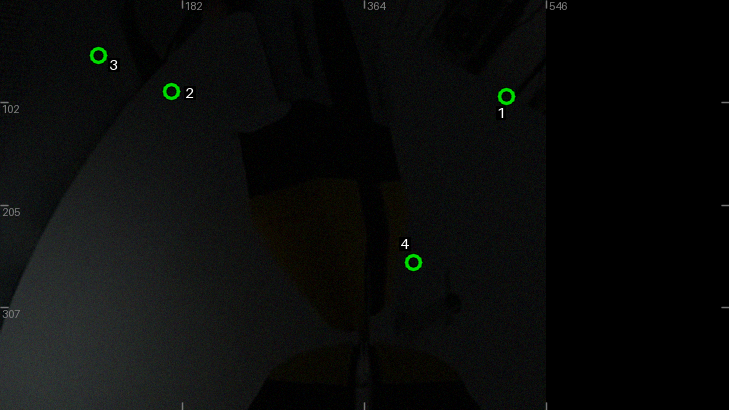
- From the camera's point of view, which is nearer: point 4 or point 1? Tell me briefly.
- In the comparison between point 4 and point 1, the closer to the camera is point 4.
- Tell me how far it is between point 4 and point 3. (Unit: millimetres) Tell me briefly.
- Point 4 and point 3 sit about 319 mm from each other.
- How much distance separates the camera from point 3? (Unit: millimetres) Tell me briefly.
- The depth of point 3 is 267 mm.
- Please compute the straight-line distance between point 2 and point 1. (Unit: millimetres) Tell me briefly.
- Point 2 and point 1 are 486 mm apart.
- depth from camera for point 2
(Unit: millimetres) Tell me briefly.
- Point 2 appears at a camera distance of 312 mm.
